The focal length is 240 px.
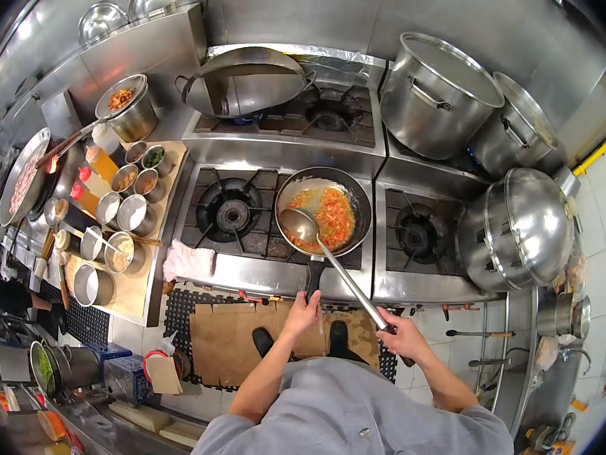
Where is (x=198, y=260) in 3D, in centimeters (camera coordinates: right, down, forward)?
(-32.6, 10.2, 67.5)

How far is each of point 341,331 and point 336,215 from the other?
0.868 m

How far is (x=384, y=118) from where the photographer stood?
2.306ft

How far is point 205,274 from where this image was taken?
0.666 m

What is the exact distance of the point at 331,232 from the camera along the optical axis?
0.725 metres

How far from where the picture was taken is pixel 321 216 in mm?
741

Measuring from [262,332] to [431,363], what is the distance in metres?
1.072

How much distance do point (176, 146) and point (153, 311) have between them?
58.6 cm

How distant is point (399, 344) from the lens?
1.285 ft

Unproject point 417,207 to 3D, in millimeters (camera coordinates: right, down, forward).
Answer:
(436, -78, 820)

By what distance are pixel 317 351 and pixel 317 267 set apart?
852 millimetres

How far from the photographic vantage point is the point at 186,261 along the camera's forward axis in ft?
2.190

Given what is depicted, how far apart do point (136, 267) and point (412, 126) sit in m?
0.986

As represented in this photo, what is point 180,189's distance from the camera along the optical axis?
2.599ft

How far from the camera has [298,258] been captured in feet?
2.324

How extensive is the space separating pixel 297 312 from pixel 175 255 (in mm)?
447

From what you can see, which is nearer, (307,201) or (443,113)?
(443,113)

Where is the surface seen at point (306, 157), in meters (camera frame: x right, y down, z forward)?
(0.012, -0.256, 0.830)

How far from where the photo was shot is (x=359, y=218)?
726 millimetres
